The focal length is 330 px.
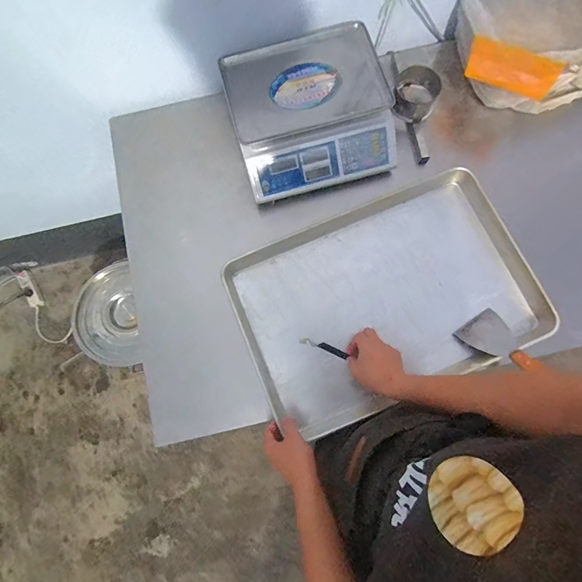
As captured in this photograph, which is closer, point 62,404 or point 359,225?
point 359,225

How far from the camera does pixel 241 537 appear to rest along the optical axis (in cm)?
139.6

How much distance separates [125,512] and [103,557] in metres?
0.191

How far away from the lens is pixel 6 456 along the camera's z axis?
1.478 metres

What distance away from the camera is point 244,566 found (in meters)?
1.374

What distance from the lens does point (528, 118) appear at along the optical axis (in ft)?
2.634

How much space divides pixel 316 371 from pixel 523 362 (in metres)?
0.399

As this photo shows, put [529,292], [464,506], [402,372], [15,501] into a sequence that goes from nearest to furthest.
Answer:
1. [464,506]
2. [402,372]
3. [529,292]
4. [15,501]

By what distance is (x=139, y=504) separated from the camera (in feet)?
4.683

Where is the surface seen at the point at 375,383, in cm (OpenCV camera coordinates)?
(15.2, 16.7, 59.5)

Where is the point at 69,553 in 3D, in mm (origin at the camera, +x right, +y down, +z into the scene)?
(-942, 1117, 1400)

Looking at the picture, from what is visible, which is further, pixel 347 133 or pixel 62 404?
pixel 62 404

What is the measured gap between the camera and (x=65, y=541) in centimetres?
141.0

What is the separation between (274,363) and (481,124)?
30.80 inches

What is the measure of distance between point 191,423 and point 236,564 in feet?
3.492

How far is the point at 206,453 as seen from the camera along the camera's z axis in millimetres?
1463

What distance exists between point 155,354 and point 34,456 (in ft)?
4.144

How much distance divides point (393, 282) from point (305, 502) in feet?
1.505

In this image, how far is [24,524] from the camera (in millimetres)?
1439

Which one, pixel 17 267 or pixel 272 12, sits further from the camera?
pixel 17 267

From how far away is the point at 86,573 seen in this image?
54.50 inches

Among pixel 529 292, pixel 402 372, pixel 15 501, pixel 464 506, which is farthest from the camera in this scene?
pixel 15 501

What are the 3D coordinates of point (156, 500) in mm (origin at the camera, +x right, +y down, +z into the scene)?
(-583, 907, 1426)
